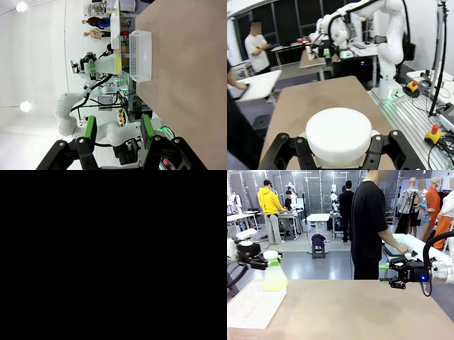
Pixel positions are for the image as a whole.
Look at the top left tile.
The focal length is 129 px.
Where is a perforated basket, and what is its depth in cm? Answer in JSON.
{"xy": [140, 54], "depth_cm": 64.1}
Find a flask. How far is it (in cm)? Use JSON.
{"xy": [108, 65], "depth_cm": 60.0}
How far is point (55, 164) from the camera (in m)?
0.08
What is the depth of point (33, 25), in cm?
344.3
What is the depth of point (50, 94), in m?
4.16
